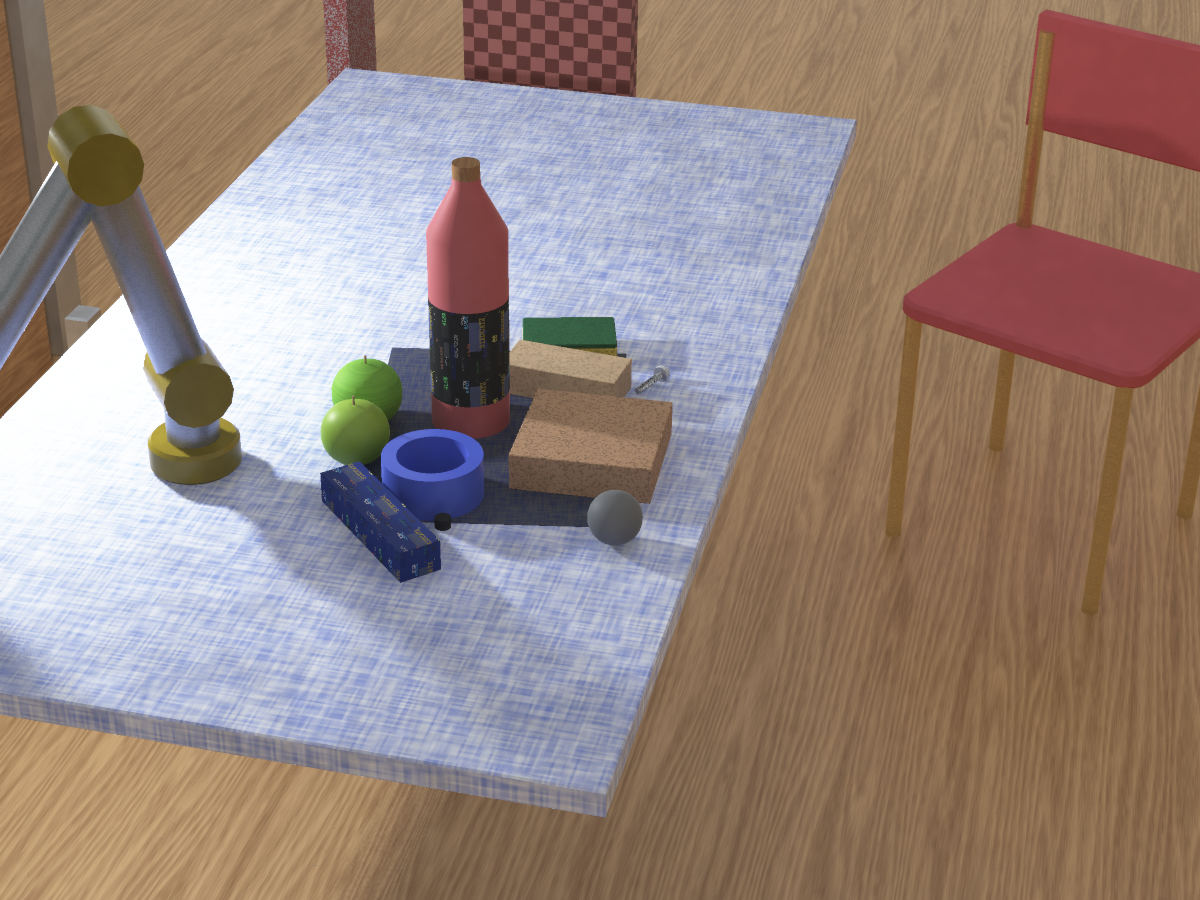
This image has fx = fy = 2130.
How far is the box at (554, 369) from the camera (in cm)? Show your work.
Actual span ≈ 13.8 cm
Endpoints: (510, 369), (631, 369)
Span in pixels = 631 − 510 = 121 px
Distance from the camera = focal length × actual span / span in pixels = 2130 × 13.8 / 121 = 242.9 cm
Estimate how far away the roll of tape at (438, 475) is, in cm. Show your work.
Actual span ≈ 10.5 cm
Endpoints: (382, 475), (483, 475)
Span in pixels = 483 − 382 = 101 px
Distance from the camera = focal length × actual span / span in pixels = 2130 × 10.5 / 101 = 221.4 cm
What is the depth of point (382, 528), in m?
2.134
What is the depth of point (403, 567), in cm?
210.7
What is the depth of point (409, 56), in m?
5.788
